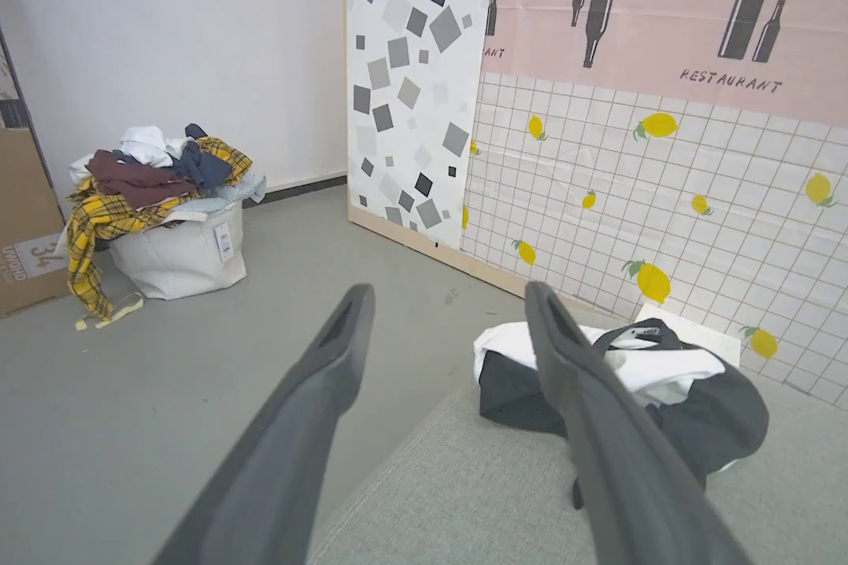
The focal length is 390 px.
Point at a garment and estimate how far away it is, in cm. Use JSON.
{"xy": [146, 184], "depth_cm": 87.3}
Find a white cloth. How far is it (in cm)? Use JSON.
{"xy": [646, 369], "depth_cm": 31.3}
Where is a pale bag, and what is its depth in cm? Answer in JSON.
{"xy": [181, 260], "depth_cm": 100.4}
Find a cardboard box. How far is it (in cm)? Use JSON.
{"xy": [6, 284], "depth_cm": 90.8}
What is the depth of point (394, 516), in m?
0.29
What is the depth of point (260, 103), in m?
1.46
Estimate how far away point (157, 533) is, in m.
0.56
